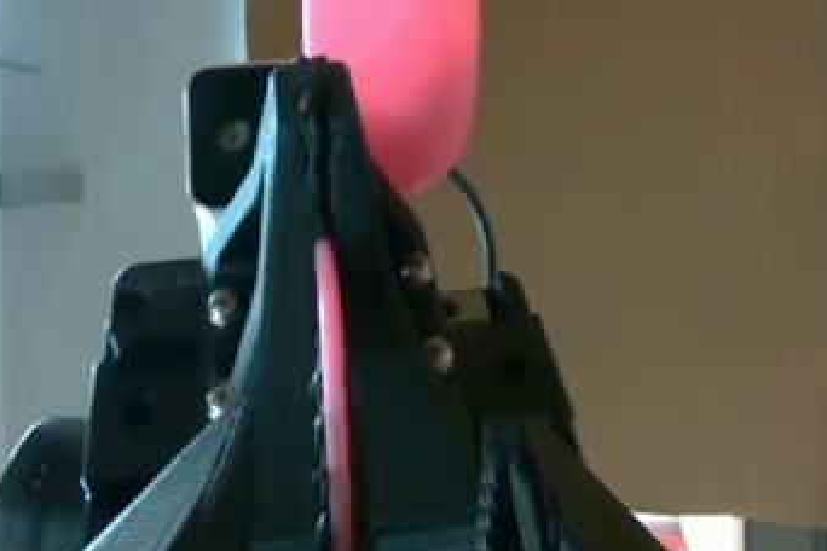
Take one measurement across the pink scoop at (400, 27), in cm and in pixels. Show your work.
True span ≈ 3.3 cm
Opposite edges: (303, 27), (477, 27)
Span in pixels = 477 − 303 = 174 px
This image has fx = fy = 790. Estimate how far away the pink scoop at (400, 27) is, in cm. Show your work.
Depth = focal length × true span / span in pixels = 790 × 3.3 / 174 = 15.0 cm
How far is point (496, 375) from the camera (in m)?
0.180
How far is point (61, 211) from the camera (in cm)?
273.8
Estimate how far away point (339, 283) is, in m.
0.116
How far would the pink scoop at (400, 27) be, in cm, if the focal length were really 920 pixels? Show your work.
Depth = focal length × true span / span in pixels = 920 × 3.3 / 174 = 17.4 cm
